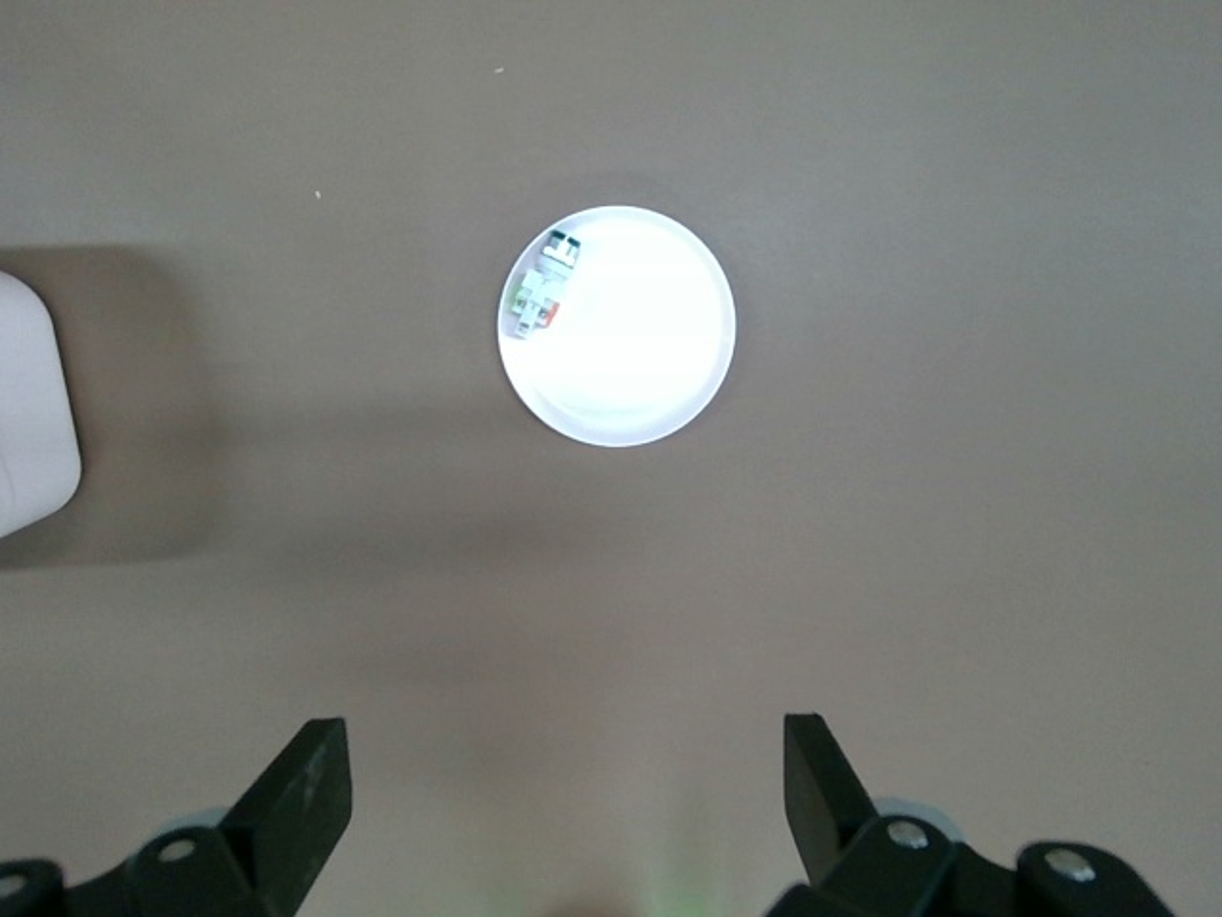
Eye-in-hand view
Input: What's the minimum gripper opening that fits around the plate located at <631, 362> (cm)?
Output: 18.3 cm
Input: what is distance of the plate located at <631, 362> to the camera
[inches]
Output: 23.4 in
